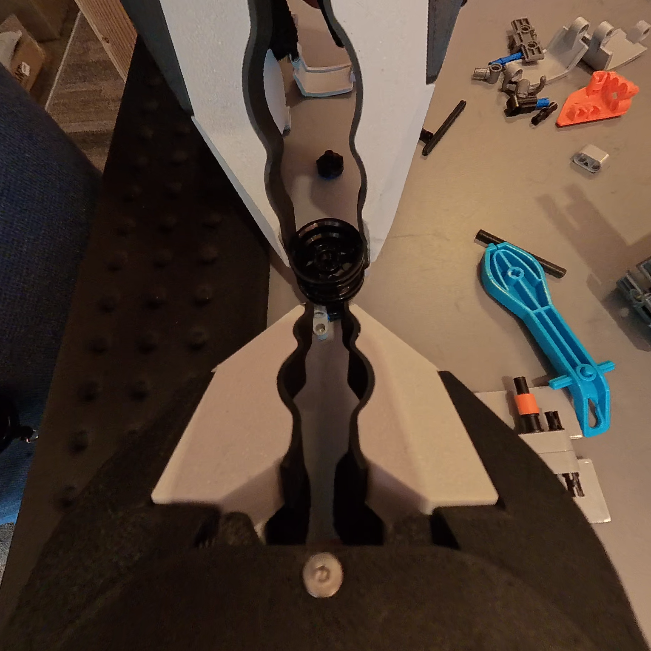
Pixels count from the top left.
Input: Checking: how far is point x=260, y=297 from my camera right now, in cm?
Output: 17.2 centimetres
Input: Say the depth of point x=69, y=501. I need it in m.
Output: 0.135 metres
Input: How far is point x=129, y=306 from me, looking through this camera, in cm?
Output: 16.5 centimetres
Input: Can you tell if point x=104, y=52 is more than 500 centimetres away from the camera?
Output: nope
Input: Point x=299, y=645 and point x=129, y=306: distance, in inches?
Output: 6.3 inches
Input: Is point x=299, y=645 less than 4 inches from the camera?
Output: yep
